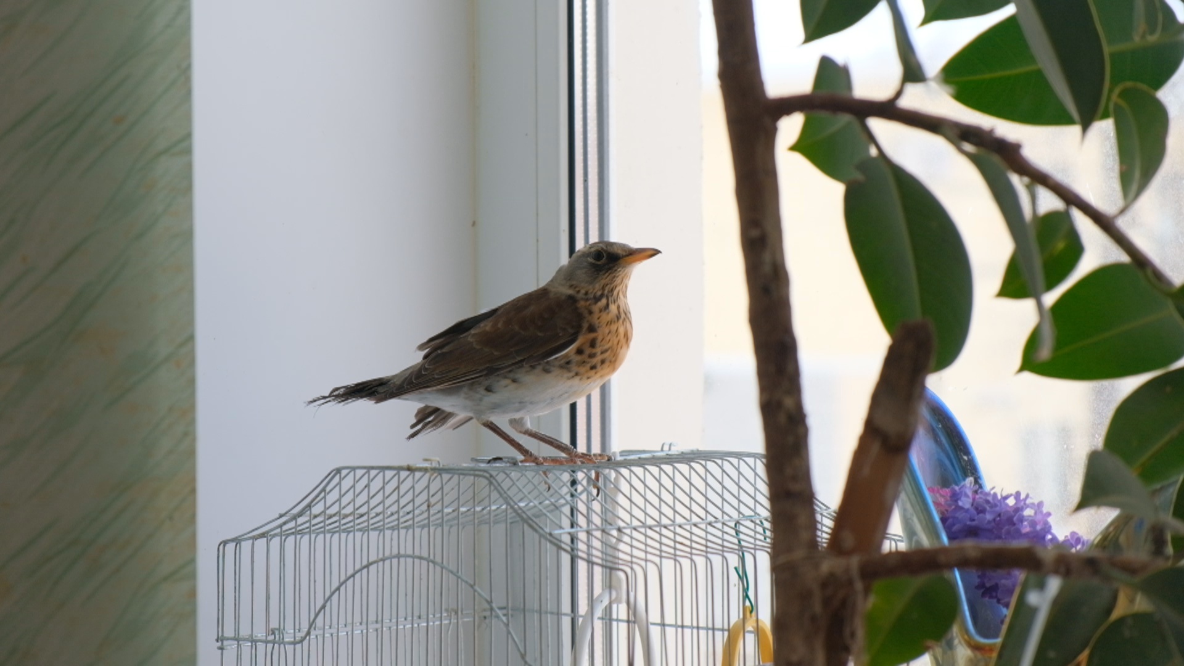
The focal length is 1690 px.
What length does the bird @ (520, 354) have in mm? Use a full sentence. The longest measurement of the bird @ (520, 354) is around 260 millimetres.
